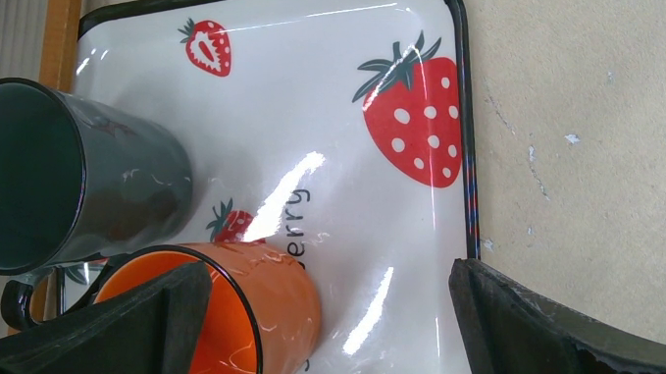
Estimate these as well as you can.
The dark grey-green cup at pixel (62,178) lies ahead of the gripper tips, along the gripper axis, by 10.4 cm.
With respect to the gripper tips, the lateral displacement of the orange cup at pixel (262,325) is 2.8 cm to the left.
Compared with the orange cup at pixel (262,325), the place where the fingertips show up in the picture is higher.
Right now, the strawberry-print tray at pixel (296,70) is 14.9 cm from the gripper tips.
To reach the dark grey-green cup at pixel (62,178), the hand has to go left.
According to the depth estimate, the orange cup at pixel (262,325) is 16.7 cm from the camera.
